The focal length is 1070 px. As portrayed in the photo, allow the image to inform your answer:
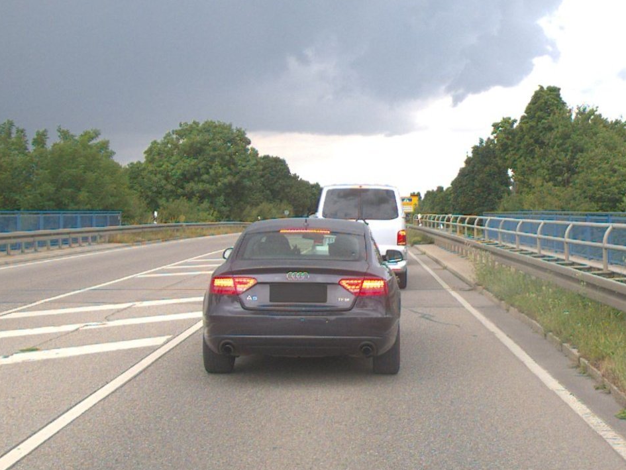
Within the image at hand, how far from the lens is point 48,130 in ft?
156

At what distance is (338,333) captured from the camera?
9.02 meters

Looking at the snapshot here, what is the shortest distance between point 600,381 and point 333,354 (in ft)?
7.98

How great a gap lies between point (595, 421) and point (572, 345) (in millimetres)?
3553

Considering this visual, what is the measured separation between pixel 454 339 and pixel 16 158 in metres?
36.8

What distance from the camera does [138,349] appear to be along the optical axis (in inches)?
463

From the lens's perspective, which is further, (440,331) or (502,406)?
(440,331)

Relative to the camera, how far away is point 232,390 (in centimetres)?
902

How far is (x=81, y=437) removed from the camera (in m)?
7.28

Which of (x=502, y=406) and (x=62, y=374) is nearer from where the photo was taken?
(x=502, y=406)

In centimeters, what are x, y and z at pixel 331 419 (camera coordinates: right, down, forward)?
(14, 128, 784)

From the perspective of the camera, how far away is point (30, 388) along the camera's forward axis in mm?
9269

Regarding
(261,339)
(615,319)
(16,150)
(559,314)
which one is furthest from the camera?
(16,150)

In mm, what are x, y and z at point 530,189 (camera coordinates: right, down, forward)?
(10773, -2160, 52190)

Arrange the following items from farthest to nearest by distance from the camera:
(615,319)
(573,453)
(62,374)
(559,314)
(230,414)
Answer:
1. (559,314)
2. (615,319)
3. (62,374)
4. (230,414)
5. (573,453)

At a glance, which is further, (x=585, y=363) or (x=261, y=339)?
(x=585, y=363)

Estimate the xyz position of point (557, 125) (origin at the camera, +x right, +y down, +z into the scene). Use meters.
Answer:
(12.00, -5.12, 51.66)

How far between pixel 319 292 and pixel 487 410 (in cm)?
188

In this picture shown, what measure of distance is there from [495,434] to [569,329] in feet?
15.6

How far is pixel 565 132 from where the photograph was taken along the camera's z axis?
5143 cm

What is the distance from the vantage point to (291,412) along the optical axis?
812 cm

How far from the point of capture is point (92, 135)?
51427 mm

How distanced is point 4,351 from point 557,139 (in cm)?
4282
